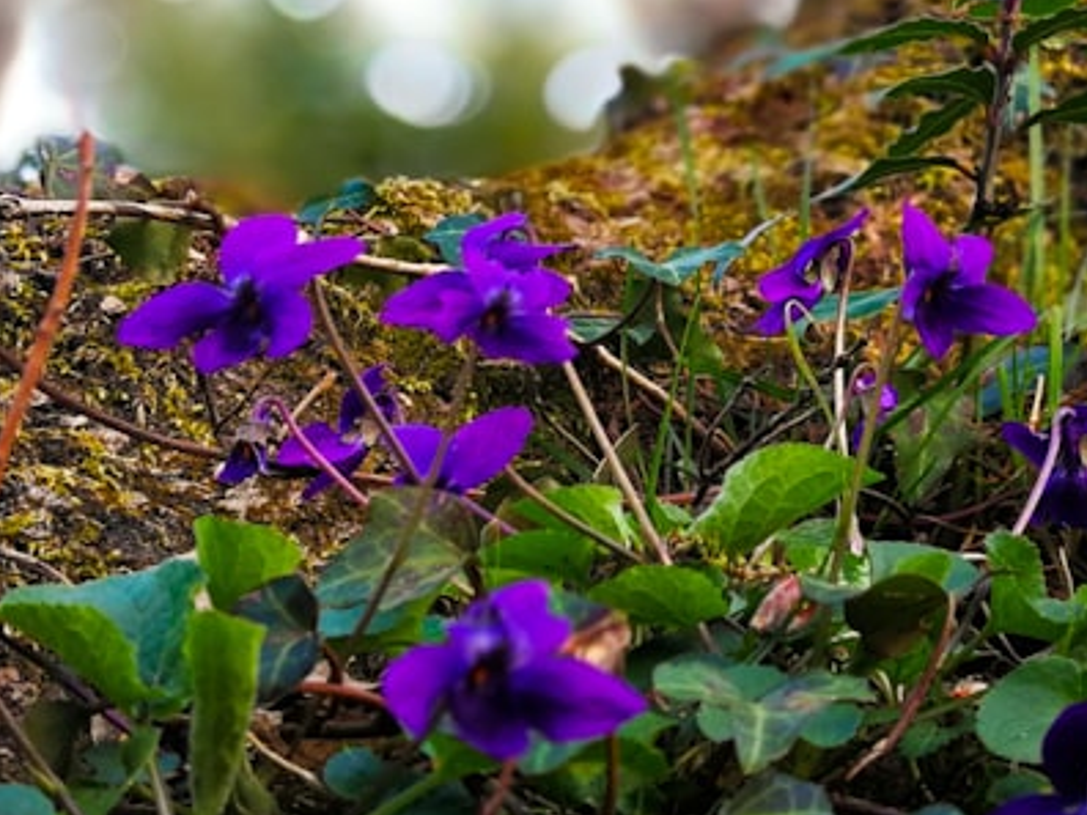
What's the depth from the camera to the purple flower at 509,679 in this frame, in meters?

Somewhere near 0.188 meters.

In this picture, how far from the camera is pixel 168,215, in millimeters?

Depth: 304 millimeters.

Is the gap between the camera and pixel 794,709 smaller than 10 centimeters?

no

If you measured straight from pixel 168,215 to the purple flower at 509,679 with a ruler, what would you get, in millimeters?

I get 128 millimeters.

